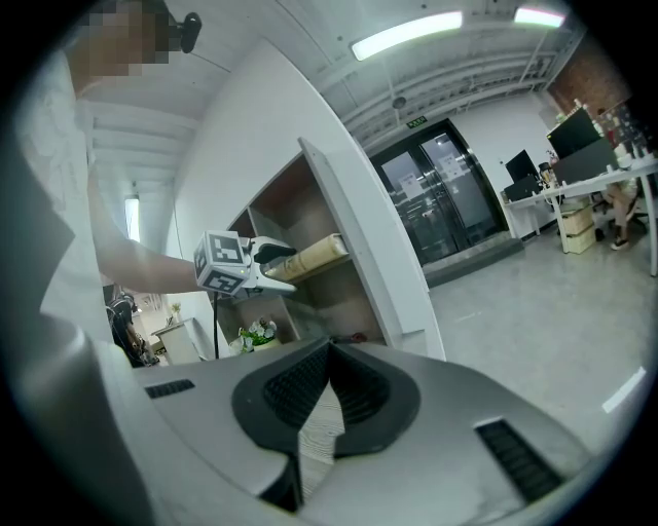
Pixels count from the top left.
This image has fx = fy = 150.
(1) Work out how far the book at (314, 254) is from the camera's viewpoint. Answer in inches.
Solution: 11.9 inches
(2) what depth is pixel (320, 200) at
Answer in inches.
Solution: 18.7 inches
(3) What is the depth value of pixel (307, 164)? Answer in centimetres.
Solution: 37.8 centimetres
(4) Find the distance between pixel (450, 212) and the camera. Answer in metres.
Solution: 2.319 metres
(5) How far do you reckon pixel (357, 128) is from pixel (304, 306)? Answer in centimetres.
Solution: 274.8 centimetres
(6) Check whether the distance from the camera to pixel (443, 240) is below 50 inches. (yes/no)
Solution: no
